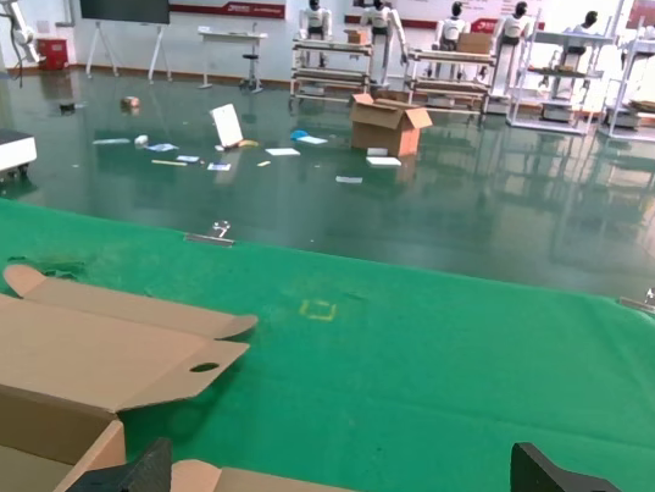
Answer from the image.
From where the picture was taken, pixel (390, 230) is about 2.94 m away.
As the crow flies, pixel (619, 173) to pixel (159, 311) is 4.88 m.
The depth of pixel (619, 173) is 4.42 m.
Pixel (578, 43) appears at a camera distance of 5.45 m.
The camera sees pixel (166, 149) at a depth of 4.00 m.
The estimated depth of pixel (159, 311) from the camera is 0.52 m.
